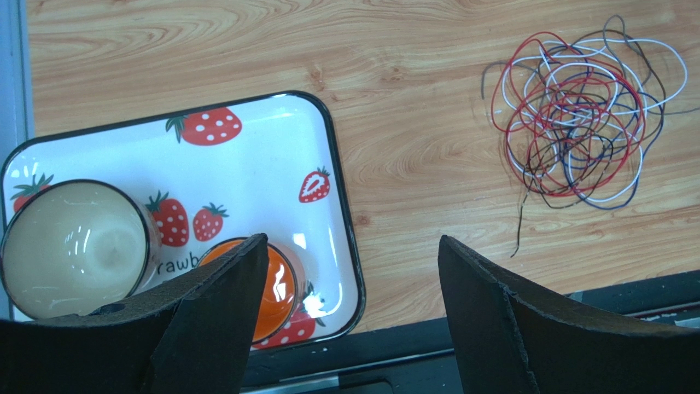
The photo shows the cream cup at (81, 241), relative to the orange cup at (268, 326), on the left.
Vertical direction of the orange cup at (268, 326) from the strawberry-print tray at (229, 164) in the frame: down
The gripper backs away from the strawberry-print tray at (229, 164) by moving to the right.
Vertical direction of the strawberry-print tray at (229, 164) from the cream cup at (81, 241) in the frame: up
